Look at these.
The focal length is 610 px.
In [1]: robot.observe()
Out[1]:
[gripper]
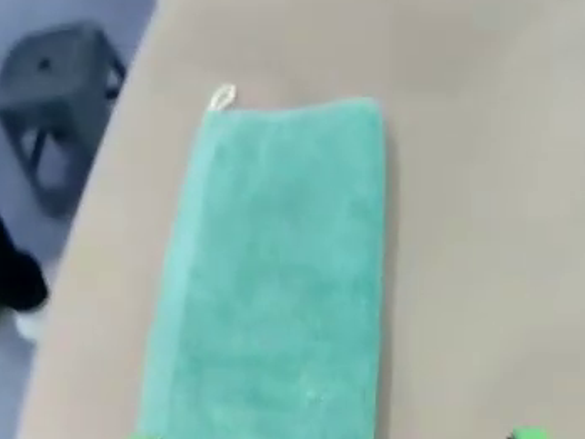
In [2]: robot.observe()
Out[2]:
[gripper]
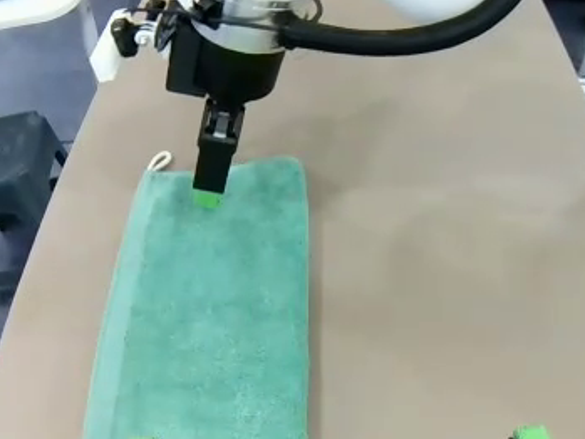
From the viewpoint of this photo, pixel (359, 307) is 19.8 in away.
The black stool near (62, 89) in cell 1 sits 51.1 in from the camera.
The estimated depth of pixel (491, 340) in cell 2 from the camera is 18.8 in.
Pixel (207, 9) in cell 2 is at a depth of 16.1 in.
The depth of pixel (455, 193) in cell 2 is 23.0 in.
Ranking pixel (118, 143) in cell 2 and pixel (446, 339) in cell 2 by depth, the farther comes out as pixel (118, 143) in cell 2.
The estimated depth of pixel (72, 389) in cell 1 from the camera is 17.6 in.
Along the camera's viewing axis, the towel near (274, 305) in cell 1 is 18.3 in out.
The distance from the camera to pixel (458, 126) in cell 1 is 21.1 in.
